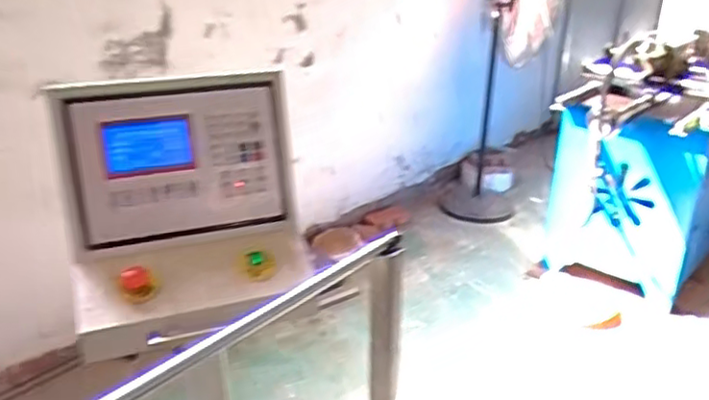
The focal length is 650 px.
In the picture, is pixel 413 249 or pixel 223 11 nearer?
pixel 223 11

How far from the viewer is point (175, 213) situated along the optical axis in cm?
101.8

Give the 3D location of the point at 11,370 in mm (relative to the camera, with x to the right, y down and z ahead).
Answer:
(-1089, 541, 2067)

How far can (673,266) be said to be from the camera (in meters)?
2.40

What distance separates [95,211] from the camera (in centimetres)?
93.8

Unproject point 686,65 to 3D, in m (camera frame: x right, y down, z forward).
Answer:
(1.170, -0.472, 2.297)

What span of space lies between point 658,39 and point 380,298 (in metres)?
1.79

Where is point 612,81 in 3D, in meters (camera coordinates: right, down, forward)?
(0.852, -0.392, 2.154)

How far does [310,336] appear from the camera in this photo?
94.07 inches

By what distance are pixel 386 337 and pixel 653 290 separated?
178.6 cm

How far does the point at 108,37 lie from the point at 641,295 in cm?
205.6

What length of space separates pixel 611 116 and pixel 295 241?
1427 mm

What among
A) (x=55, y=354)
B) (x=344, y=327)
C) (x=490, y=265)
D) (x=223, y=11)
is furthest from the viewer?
(x=490, y=265)

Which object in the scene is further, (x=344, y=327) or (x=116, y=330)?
(x=344, y=327)

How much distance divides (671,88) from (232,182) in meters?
1.85

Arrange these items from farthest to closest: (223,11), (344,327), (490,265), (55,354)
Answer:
(490,265) → (344,327) → (55,354) → (223,11)

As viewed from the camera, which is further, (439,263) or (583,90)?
(439,263)

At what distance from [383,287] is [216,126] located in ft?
1.17

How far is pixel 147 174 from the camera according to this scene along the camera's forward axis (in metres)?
0.95

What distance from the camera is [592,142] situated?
7.097 feet

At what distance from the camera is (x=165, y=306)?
942mm

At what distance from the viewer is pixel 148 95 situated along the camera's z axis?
0.93 m

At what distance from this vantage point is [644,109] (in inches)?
90.53
